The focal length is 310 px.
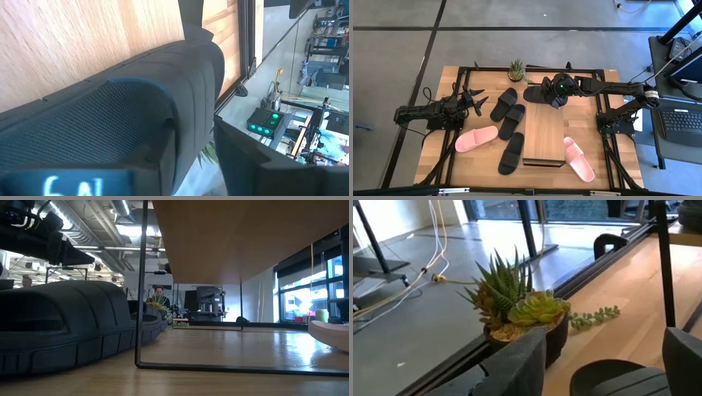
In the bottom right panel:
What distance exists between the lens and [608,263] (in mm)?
603

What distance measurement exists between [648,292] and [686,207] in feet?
0.748

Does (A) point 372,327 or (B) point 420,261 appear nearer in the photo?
(A) point 372,327

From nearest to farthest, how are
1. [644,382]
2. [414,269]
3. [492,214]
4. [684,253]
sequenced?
[644,382]
[684,253]
[414,269]
[492,214]

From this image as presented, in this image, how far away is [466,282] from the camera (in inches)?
123.04

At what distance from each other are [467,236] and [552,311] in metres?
4.599

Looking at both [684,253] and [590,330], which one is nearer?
[590,330]

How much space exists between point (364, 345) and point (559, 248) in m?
2.110

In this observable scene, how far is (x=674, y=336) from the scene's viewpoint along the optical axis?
0.090m

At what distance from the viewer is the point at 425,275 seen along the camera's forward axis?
3587mm

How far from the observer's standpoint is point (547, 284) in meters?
2.778

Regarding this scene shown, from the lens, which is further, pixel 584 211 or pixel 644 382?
pixel 584 211

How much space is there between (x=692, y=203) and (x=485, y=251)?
3.784 metres

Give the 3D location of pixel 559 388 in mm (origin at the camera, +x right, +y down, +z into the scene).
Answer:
(35, 96, 332)

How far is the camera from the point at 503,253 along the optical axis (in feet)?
12.308

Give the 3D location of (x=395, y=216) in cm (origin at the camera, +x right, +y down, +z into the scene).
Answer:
(-196.0, -124.7, 498.9)

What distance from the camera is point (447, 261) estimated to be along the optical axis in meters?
3.842

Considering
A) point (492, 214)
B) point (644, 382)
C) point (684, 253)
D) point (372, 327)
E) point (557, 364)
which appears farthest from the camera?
point (492, 214)

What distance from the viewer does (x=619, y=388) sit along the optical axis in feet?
0.808

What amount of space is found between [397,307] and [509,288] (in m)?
2.817

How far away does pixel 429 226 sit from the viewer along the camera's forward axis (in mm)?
5435

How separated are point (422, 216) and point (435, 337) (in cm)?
347.9

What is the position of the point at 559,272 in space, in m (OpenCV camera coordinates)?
(0.311, -0.249, 2.973)
